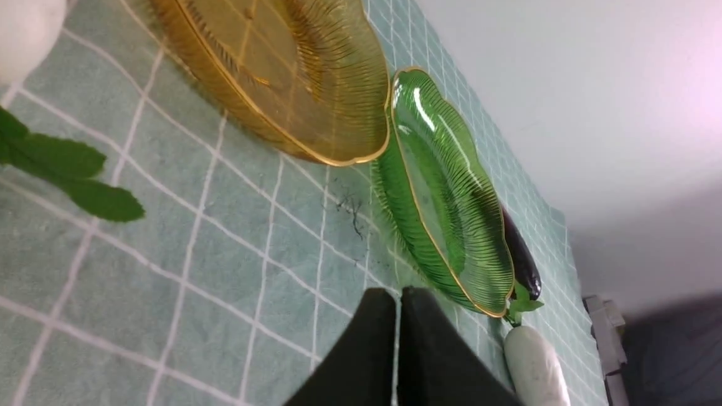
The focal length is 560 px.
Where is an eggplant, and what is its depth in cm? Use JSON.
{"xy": [526, 271], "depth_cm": 68.5}
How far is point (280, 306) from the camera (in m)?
0.30
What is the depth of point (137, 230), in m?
0.24
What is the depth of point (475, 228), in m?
0.62
